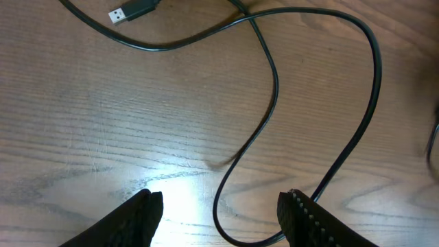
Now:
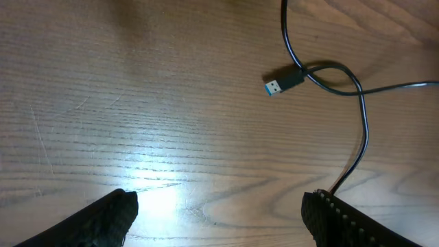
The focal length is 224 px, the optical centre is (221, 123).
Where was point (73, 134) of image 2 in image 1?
[126, 121]
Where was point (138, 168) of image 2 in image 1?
[173, 155]
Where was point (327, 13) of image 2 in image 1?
[339, 29]
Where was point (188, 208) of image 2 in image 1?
[214, 197]
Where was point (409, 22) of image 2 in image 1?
[416, 39]
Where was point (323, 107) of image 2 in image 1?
[337, 111]
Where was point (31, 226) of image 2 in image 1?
[84, 198]
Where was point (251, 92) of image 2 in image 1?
[273, 95]
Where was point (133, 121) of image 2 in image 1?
[173, 113]
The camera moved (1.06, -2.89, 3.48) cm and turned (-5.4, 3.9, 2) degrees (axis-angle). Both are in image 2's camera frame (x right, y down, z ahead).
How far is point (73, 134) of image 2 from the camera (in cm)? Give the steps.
Same point in image 1: (126, 121)
Lens distortion: small
With the camera's turn undone = (126, 121) rotated by (5.4, -3.9, -2) degrees = (107, 103)
Parallax in x = 107 − 73 = 34 px
Pixels from centre = 107 − 221 = -114 px
Depth = (focal length × move right − pixels from centre × move ahead) / parallax = (224 × 1.06 − (-114) × 3.48) / 34 = (237.44 − (-396.72)) / 34 = 634.16 / 34 = 18.7 cm
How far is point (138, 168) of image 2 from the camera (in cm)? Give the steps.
Same point in image 1: (173, 155)
Lens distortion: small
With the camera's turn undone = (173, 155) rotated by (5.4, -3.9, -2) degrees = (158, 136)
Parallax in y = 136 − 168 = -32 px
Pixels from centre = 136 − 123 = 13 px
Depth = (focal length × move down − pixels from centre × move ahead) / parallax = (224 × (-2.89) − 13 × 3.48) / (-32) = (-647.36 − 45.24) / (-32) = -692.6 / (-32) = 21.6 cm
